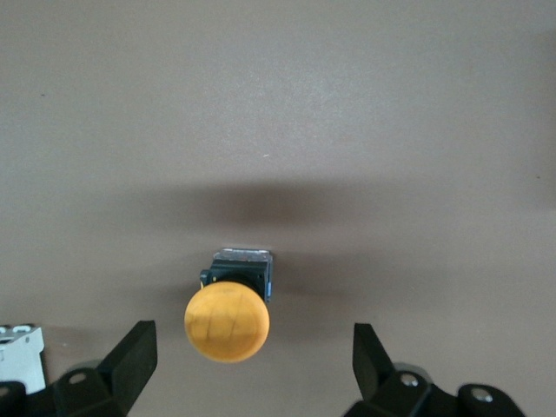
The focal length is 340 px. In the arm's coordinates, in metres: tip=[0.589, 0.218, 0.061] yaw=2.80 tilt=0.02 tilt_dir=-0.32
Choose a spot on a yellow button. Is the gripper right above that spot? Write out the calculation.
Yellow button: pixel (227, 319)
Where the gripper would land: (258, 332)
Gap right in the image: about -0.013 m
Gap up in the image: about 0.011 m
Image right, in the arm's axes = (cos(yaw), sin(yaw)) = (cos(2.80), sin(2.80)) = (-0.942, 0.335)
Image up, in the arm's axes = (-sin(yaw), cos(yaw)) = (-0.335, -0.942)
Move = gap right * image right + gap up * image up = -0.013 * (-0.942, 0.335) + 0.011 * (-0.335, -0.942) = (0.009, -0.015) m
Target = tip + move = (0.589, 0.218) + (0.009, -0.015) = (0.598, 0.203) m
Length of the move = sqrt(0.009^2 + (-0.015)^2) = 0.017 m
Lined up (within 0.02 m)? 0.017 < 0.02, so yes
